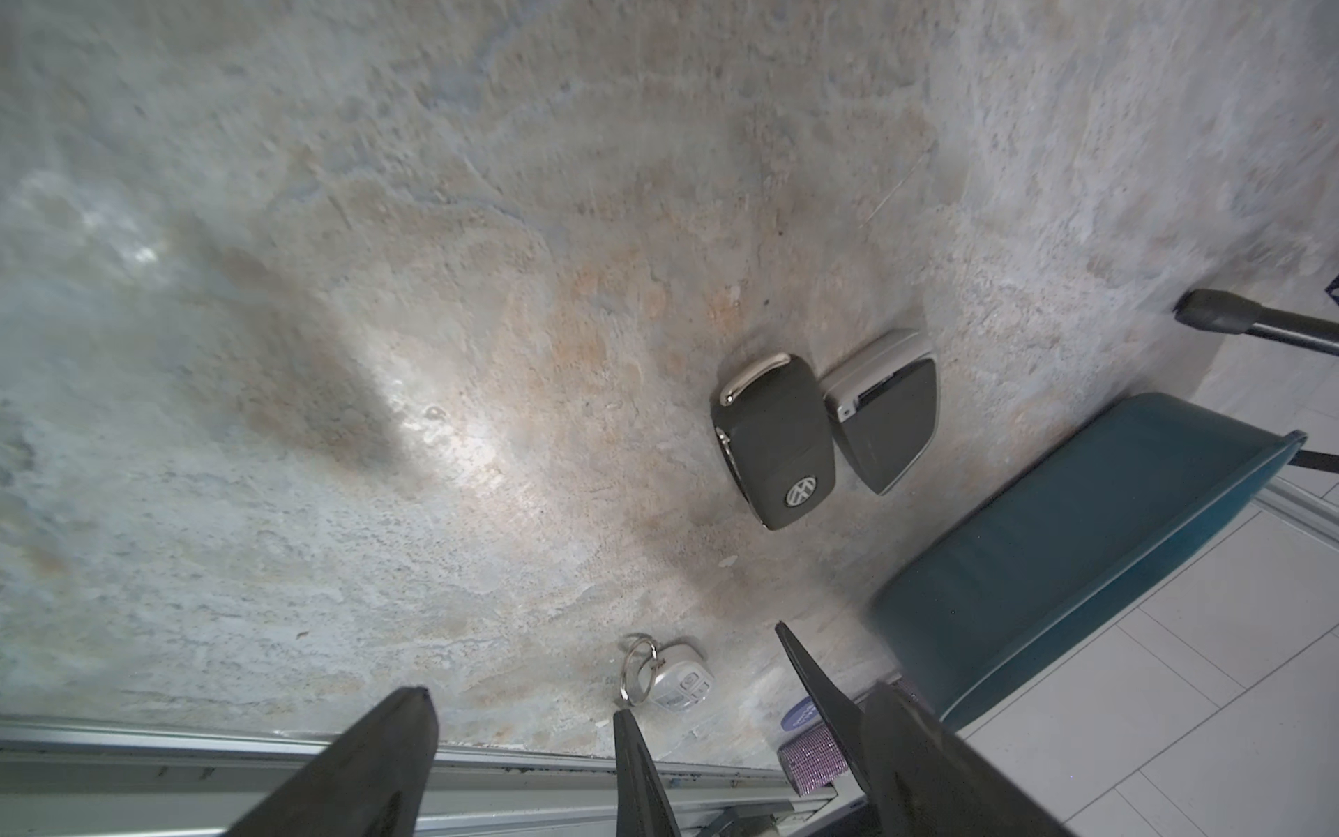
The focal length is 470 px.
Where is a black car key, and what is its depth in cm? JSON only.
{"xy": [769, 416], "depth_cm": 13.3}
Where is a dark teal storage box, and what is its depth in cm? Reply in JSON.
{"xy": [1118, 507], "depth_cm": 24.7}
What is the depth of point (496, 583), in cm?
14.5
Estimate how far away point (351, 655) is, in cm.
13.6
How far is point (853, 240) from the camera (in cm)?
12.9
